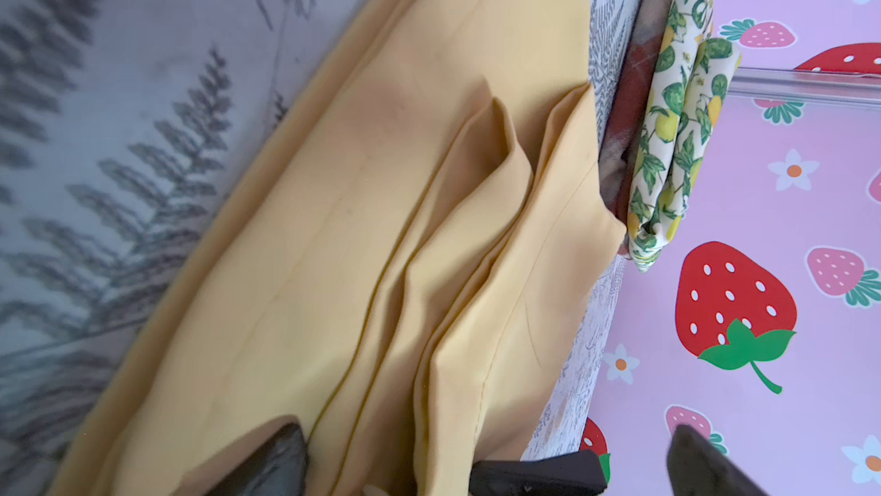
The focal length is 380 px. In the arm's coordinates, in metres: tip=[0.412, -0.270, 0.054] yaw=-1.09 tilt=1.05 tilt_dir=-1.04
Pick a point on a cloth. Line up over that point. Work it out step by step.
Cloth: at (272, 332)
Spot straight below the gripper: (379, 390)
Gap right in the picture: about -0.021 m
Gap up in the picture: about 0.033 m
Picture right, in the arm's axes = (cos(yaw), sin(yaw)) = (cos(-1.09), sin(-1.09)) = (0.462, -0.887)
Picture up, in the arm's axes = (-sin(yaw), cos(yaw)) = (0.887, 0.462)
Move = gap right * picture right + gap up * picture up = -0.021 * (0.462, -0.887) + 0.033 * (0.887, 0.462) = (0.020, 0.034) m
Target = tip + move = (0.412, -0.270) + (0.020, 0.034) = (0.432, -0.236) m
Distance to move = sqrt(0.020^2 + 0.034^2) = 0.039 m
Lined up to begin with (within 0.02 m)? 0.039 >= 0.02, so no
